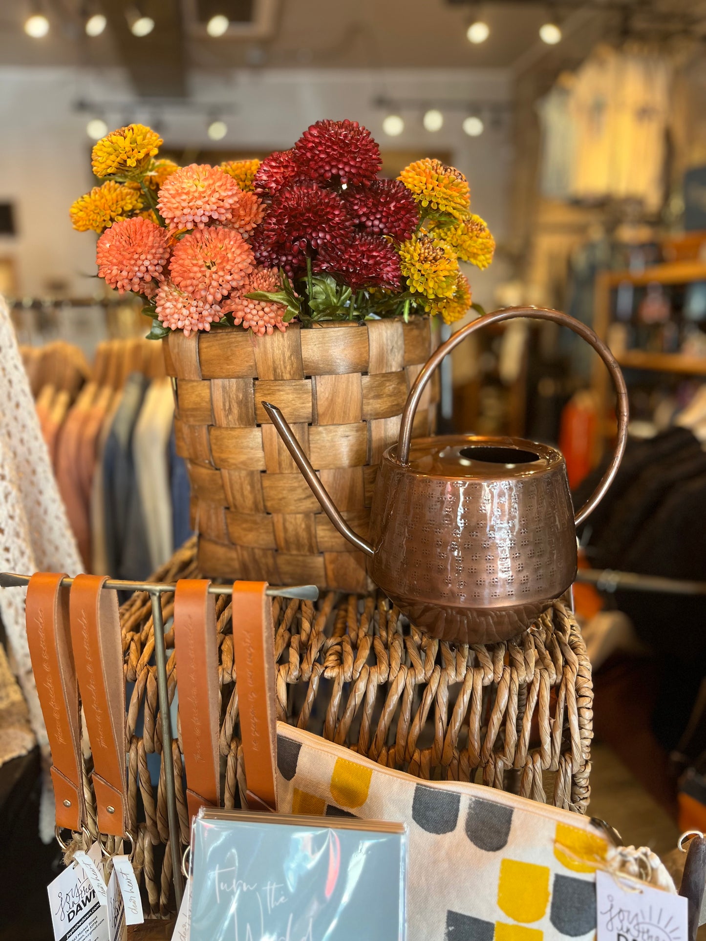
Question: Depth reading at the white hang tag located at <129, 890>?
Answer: Approx. 70.3 cm

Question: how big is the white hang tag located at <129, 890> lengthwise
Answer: Approx. 5.2 cm

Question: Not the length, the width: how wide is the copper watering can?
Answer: Approx. 26.0 cm

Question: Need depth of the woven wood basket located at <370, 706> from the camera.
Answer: Approx. 73.2 cm

